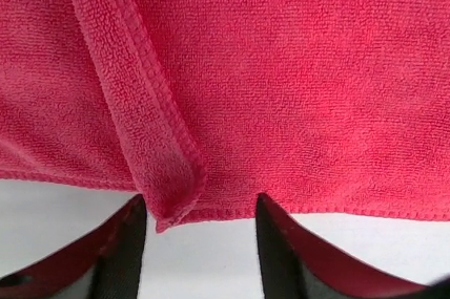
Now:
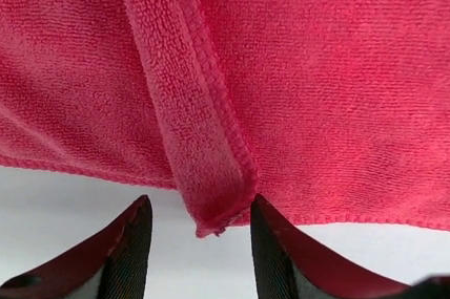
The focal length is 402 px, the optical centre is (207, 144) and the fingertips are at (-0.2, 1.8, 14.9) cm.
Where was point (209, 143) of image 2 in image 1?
[160, 141]
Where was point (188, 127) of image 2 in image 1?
[140, 127]
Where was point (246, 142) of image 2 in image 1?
[193, 140]
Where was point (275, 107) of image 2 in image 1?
[216, 109]
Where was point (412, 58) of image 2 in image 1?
[325, 61]
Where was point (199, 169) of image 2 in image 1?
[153, 166]
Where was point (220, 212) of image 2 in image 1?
[175, 207]
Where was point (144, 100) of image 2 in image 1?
[103, 108]
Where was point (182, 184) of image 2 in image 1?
[140, 182]
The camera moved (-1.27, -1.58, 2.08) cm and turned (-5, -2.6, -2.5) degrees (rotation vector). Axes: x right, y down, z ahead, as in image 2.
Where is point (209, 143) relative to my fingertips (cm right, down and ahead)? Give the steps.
Same point in image 1: (160, 141)
Lens distortion: small
Without the rotation = (160, 141) rotated by (5, 2.6, 2.5) degrees = (179, 104)
Disparity in y = 104 - 143 = -39 px
Pixels from centre = 104 - 144 = -40 px
Depth = (focal length * move down - pixels from centre * move ahead) / disparity = (402 * (-1.58) - (-40) * 2.08) / (-39) = (-635.16 - (-83.2)) / (-39) = -551.96 / (-39) = 14.2 cm
Right of the camera = (x - centre x) * depth / focal length = (209 - 207) * 14.2 / 402 = 0.1 cm
Down from the camera = (y - centre y) * depth / focal length = (143 - 144) * 14.2 / 402 = 0.0 cm
From the fingertips = (right, down, depth) - fingertips = (0.1, 0.0, 14.2) - (-0.2, 1.8, 14.9) = (0.3, -1.8, -0.7) cm
If I closed now, would that point be between the fingertips? maybe
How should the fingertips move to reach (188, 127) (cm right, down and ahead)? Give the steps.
Same point in image 1: (140, 127)
Lens distortion: small
Without the rotation = (140, 127) rotated by (5, 2.6, 2.5) degrees = (160, 89)
Disparity in y = 89 - 127 = -38 px
Pixels from centre = 89 - 144 = -55 px
Depth = (focal length * move down - pixels from centre * move ahead) / disparity = (402 * (-1.58) - (-55) * 2.08) / (-38) = (-635.16 - (-114.4)) / (-38) = -520.76 / (-38) = 13.7 cm
Right of the camera = (x - centre x) * depth / focal length = (188 - 207) * 13.7 / 402 = -0.6 cm
Down from the camera = (y - centre y) * depth / focal length = (127 - 144) * 13.7 / 402 = -0.6 cm
From the fingertips = (right, down, depth) - fingertips = (-0.6, -0.6, 13.7) - (-0.2, 1.8, 14.9) = (-0.4, -2.4, -1.2) cm
If I closed now, would that point be between the fingertips? no
